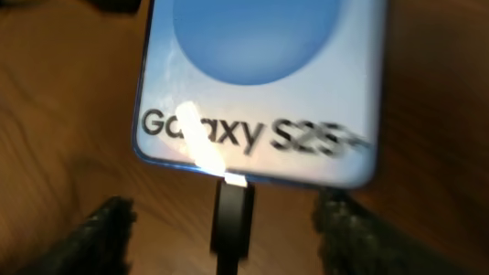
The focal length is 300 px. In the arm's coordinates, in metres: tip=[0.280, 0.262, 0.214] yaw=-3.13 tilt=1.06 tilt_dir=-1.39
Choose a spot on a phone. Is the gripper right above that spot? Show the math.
Phone: pixel (259, 98)
Spot straight below the gripper: (212, 218)
Gap right in the image ≈ 0.020 m
Gap up in the image ≈ 0.029 m
Image right, in the arm's axes = (cos(yaw), sin(yaw)) = (cos(-3.13), sin(-3.13)) = (-1.000, -0.012)
Image up, in the arm's axes = (-sin(yaw), cos(yaw)) = (0.012, -1.000)
Move = gap right × image right + gap up × image up = 0.020 × (-1.000, -0.012) + 0.029 × (0.012, -1.000) = (-0.020, -0.029) m
New position = tip + move = (0.280, 0.262) + (-0.020, -0.029) = (0.260, 0.233) m
Length of the move = √((-0.020)² + (-0.029)²) = 0.035 m
Lined up (within 0.02 m)? 0.035 ≥ 0.02, so no
